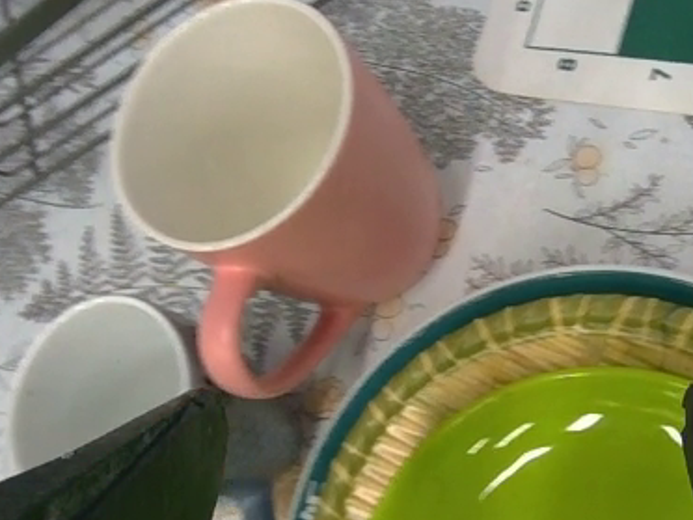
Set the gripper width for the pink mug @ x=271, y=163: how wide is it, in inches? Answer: I'd estimate 3 in.
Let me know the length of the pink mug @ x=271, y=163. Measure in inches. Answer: Maybe 5 in.
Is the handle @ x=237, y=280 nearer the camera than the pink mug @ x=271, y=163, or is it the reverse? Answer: The handle is nearer the lens.
